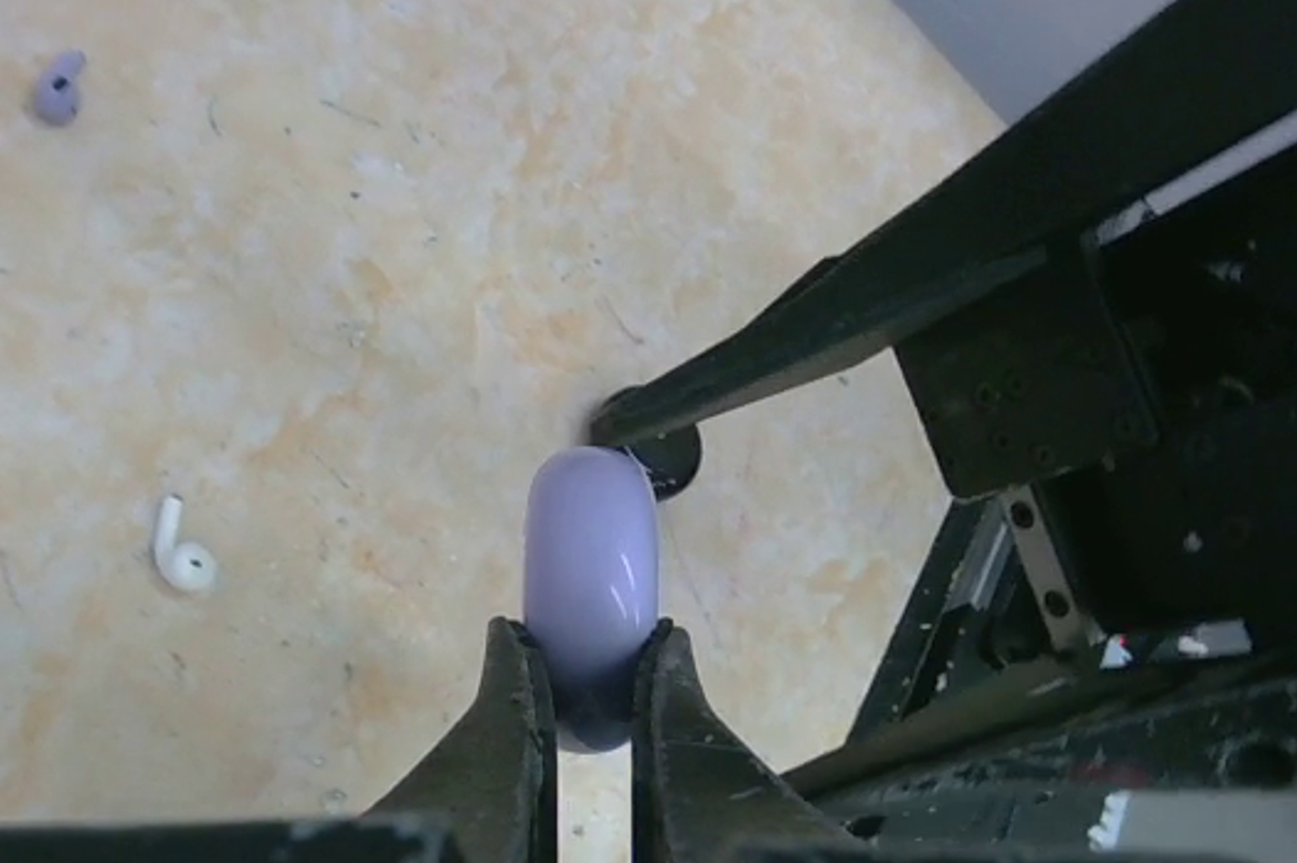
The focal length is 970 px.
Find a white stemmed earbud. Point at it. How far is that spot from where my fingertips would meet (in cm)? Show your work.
Where the fingertips would meet: at (605, 650), depth ≈ 14.9 cm
White stemmed earbud: at (188, 568), depth ≈ 30.4 cm
Forward = object depth − fingertip depth = 30.4 − 14.9 = 15.5 cm
Right of the fingertips ≈ -13.1 cm
Down from the fingertips ≈ -0.6 cm
Straight-line distance = √(forward² + right² + down²) = √(15.5² + (-13.1)² + (-0.6)²) = 20.3 cm
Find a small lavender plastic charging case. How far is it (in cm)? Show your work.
Pixel: (590, 588)
Edge pixels: (523, 599), (657, 599)
Span in pixels = 657 − 523 = 134 px
Real span ≈ 1.9 cm
Distance = focal length × real span ÷ span in pixels = 970 × 1.9 ÷ 134 = 13.8 cm
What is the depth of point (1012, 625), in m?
0.478
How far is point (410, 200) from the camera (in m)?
0.396
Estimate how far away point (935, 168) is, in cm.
57.9
